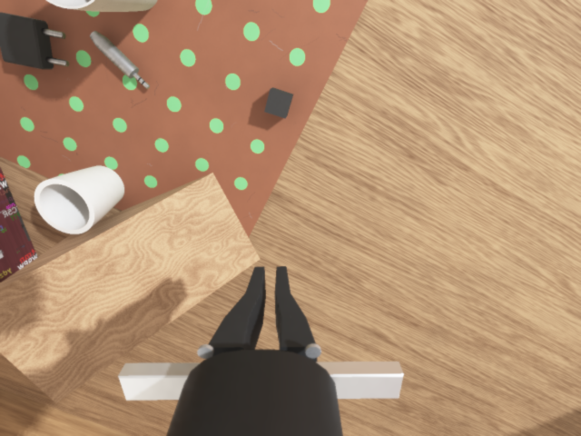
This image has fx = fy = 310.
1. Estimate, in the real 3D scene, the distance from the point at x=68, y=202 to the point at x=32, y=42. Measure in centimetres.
12.3 cm
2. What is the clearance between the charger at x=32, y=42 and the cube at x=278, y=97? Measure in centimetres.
15.7 cm
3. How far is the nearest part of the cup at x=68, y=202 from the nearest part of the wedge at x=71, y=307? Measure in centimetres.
0.4 cm
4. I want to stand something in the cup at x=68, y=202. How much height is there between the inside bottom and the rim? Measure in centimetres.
4.4 cm
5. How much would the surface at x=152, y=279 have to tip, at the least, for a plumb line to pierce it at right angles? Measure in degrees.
37 deg
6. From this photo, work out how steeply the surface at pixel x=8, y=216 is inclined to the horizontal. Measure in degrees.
90 deg
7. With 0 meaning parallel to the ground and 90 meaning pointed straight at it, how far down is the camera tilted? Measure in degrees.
64 deg
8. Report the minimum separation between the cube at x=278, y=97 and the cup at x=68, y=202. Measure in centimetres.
14.9 cm
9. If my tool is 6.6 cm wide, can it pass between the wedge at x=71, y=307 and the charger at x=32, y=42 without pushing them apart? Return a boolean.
true
